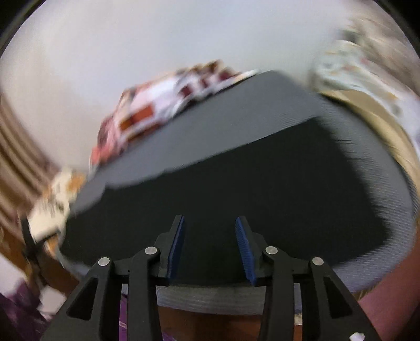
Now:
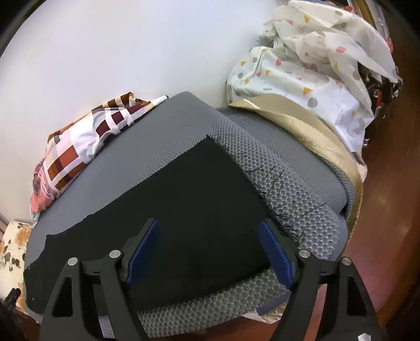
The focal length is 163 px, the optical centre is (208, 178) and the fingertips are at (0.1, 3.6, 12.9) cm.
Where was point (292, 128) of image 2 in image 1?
[380, 130]
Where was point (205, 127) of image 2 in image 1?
[306, 108]
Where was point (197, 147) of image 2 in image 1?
[299, 126]
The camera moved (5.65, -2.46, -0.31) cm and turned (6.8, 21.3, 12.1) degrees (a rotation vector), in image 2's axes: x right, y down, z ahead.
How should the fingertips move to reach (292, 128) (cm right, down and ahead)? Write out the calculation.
In image 1: (380, 130)
Lens distortion: too large to triangulate
Estimated depth ≈ 27.6 cm
Right of the camera ≈ 16.2 cm
Down from the camera ≈ -9.7 cm
From the fingertips = (right, down, depth) - fingertips = (16.2, -9.7, 27.6) - (0.1, 3.6, 12.9) = (16.1, -13.3, 14.7) cm
Would closing now pinch that exact spot? no
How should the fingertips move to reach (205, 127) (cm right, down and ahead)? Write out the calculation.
In image 1: (306, 108)
Lens distortion: too large to triangulate
Estimated depth ≈ 28.5 cm
Right of the camera ≈ -0.6 cm
Down from the camera ≈ -9.1 cm
From the fingertips = (right, down, depth) - fingertips = (-0.6, -9.1, 28.5) - (0.1, 3.6, 12.9) = (-0.7, -12.7, 15.6) cm
Would closing now pinch that exact spot? no
